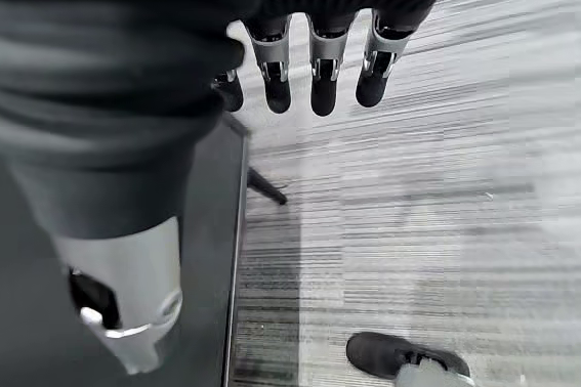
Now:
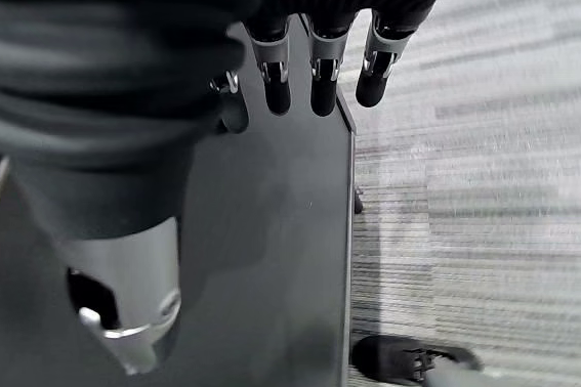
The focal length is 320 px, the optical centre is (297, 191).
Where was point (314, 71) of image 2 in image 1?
on the gripper
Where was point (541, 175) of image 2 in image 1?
[431, 163]
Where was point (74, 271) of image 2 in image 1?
on the gripper
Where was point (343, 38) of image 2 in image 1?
on the gripper
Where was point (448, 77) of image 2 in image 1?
hidden
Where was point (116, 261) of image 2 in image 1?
on the gripper
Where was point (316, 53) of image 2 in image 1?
on the gripper
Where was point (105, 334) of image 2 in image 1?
on the gripper
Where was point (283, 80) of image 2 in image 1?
on the gripper
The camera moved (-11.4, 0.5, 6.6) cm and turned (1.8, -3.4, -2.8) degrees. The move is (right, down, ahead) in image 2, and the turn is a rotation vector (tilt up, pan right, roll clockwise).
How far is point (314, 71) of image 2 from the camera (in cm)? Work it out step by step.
In image 1: it moves with the camera, so can't triangulate
Estimated depth ≈ 15.4 cm
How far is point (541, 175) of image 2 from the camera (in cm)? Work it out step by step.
In image 1: (431, 163)
Lens distortion: small
Corrected for the turn = (431, 163) rotated by (-1.8, 3.4, 2.8) degrees = (455, 180)
Shift in x = 455 - 541 = -86 px
Pixels from centre = 455 - 297 = 158 px
Depth = (focal length * move right - pixels from centre * move ahead) / shift = (320 * (-11.4) - 158 * 6.6) / (-86) = (-3648 - 1042.8) / (-86) = -4690.8 / (-86) = 54.5 cm
